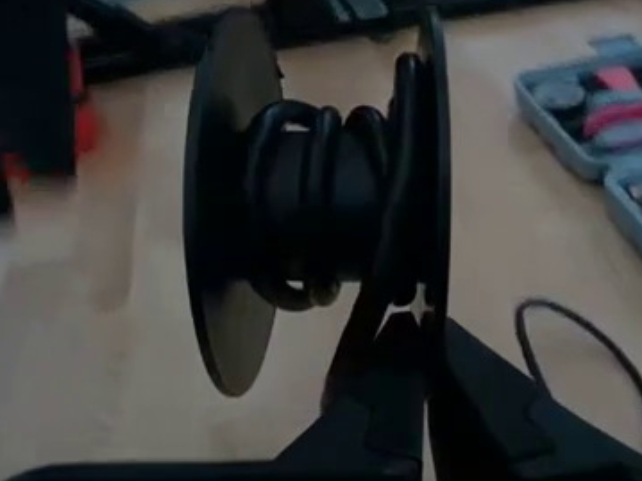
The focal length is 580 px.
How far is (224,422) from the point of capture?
30.3cm

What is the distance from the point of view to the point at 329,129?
0.358ft

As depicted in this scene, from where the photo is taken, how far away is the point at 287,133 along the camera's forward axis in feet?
0.372

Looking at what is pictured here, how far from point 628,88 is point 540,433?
0.450 meters

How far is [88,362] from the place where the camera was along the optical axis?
0.342 m

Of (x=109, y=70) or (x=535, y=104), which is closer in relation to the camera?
(x=535, y=104)

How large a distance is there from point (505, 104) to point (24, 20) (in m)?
0.408

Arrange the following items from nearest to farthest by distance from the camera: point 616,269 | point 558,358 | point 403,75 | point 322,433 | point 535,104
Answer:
point 322,433
point 403,75
point 558,358
point 616,269
point 535,104

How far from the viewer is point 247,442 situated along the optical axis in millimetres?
293

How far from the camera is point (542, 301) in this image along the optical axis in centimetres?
32.6

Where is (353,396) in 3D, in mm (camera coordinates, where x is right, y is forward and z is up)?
(4, 72, -19)

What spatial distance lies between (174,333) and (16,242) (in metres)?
0.156

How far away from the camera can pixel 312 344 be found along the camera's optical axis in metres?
0.329

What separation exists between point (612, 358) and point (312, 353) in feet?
0.532

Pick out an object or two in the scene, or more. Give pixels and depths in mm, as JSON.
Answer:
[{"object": "black spool", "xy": [313, 206], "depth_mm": 105}]

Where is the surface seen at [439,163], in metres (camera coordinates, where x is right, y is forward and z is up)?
(0.019, 0.091, 0.012)

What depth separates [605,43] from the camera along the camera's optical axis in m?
0.477

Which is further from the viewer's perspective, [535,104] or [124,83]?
[124,83]
